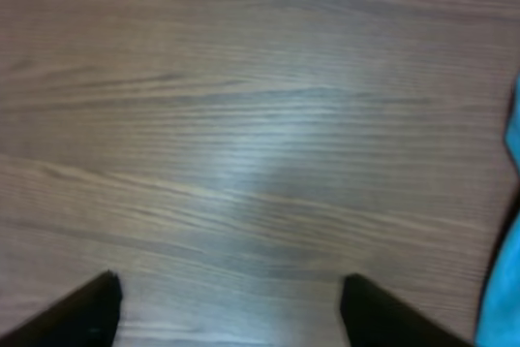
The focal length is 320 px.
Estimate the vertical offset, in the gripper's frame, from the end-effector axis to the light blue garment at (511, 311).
down 6.8 inches
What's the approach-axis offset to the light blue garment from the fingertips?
5.8 inches
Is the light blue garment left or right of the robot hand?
right
